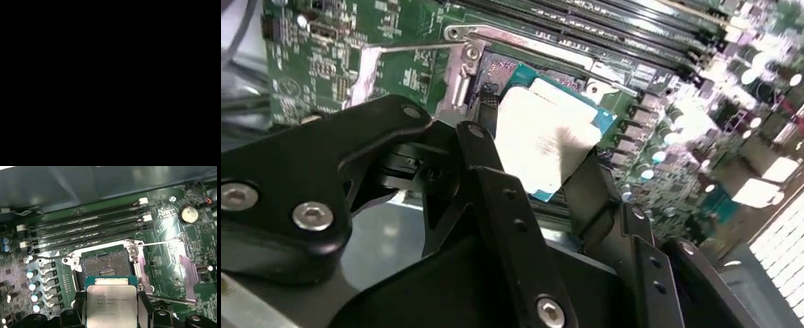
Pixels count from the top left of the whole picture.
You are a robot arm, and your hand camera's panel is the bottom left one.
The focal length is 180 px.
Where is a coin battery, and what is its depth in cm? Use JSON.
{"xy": [190, 213], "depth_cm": 21.6}
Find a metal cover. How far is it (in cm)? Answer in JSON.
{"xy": [190, 275], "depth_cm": 21.5}
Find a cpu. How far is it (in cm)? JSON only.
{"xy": [110, 306], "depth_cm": 15.0}
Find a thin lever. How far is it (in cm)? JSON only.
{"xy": [158, 242], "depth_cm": 22.1}
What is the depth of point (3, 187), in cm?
12.9
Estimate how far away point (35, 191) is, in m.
0.149
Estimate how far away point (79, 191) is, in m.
0.173
